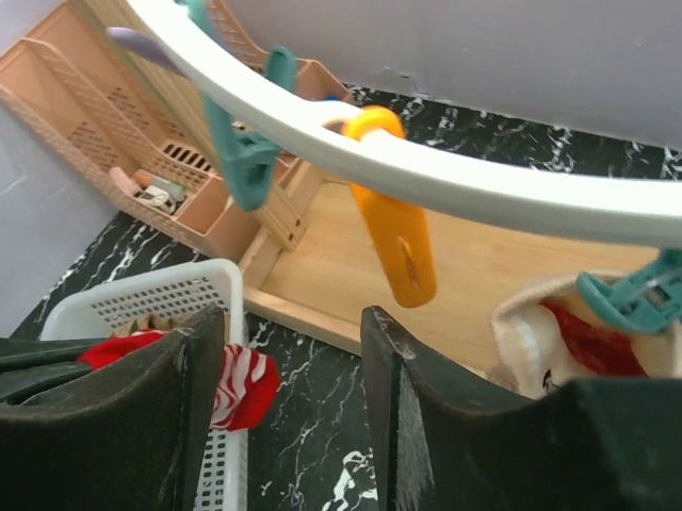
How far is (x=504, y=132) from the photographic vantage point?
2.117 feet

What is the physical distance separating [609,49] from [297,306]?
445 millimetres

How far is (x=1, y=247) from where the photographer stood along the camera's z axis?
670 millimetres

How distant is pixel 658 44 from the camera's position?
0.491 metres

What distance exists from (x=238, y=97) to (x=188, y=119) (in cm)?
34.4

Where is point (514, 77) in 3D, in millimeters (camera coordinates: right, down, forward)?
(223, -231, 611)

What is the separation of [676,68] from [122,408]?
2.029 ft

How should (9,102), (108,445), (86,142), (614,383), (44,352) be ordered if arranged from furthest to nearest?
(86,142)
(9,102)
(44,352)
(108,445)
(614,383)

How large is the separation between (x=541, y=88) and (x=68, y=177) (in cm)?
70.9

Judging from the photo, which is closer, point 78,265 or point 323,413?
point 323,413

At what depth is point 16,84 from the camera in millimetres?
601

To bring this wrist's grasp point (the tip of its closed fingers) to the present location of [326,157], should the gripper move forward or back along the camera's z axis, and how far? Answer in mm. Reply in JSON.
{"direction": "back", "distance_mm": 56}

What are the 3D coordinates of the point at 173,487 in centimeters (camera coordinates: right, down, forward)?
(-3.3, 4.6, 8.9)

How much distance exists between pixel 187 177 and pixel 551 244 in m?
0.530

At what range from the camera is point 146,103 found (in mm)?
758

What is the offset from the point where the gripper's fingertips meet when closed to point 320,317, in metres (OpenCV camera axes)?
(-0.007, 0.049, 0.359)

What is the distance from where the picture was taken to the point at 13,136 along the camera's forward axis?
24.83 inches

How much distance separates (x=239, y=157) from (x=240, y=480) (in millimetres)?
335

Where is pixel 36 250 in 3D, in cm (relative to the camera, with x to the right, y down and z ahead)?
(-49.4, -0.8, 71.6)

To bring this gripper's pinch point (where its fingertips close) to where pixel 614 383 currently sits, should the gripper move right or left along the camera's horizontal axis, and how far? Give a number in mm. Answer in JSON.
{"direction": "right", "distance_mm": 37}

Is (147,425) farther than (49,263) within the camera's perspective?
No

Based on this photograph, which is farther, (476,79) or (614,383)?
(476,79)

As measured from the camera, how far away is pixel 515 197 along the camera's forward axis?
85 millimetres

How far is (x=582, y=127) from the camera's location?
612mm

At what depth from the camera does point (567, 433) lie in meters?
0.037

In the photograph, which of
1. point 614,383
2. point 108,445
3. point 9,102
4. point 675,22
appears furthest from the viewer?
point 9,102

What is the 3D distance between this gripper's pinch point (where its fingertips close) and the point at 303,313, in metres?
0.372
